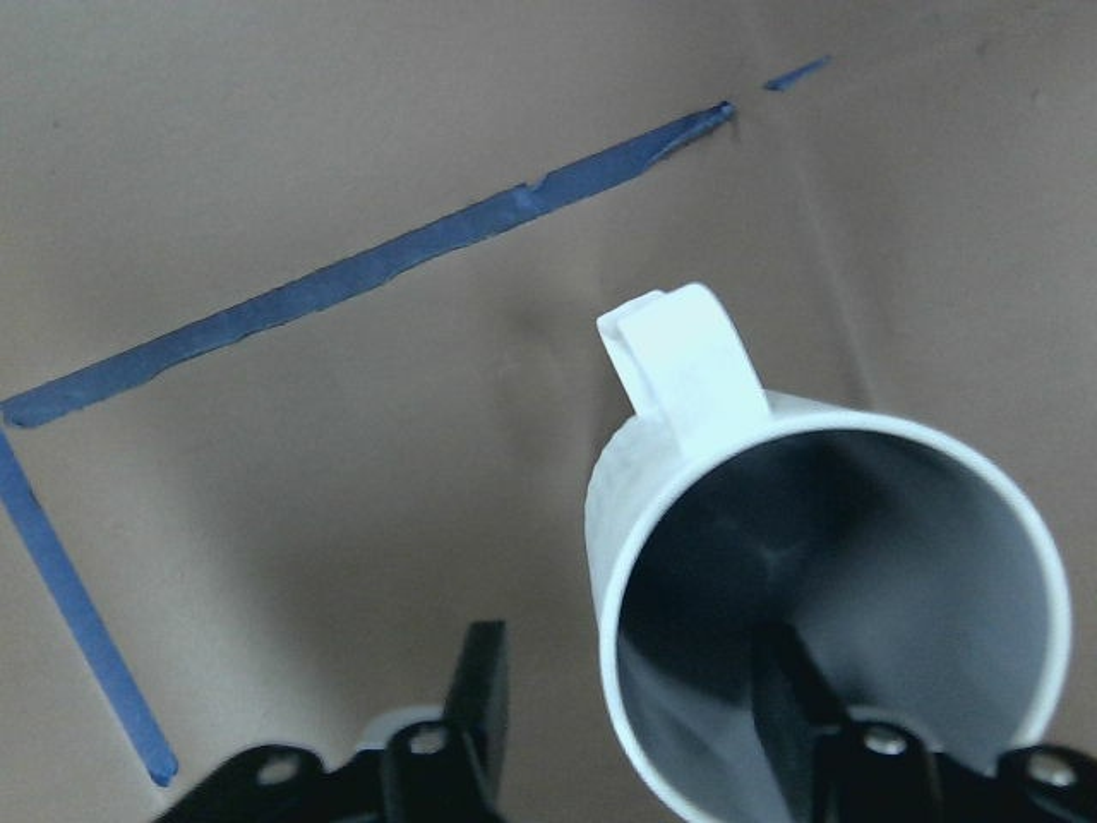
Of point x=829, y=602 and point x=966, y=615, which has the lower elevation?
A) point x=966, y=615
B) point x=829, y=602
B) point x=829, y=602

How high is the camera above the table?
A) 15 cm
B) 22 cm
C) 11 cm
B) 22 cm

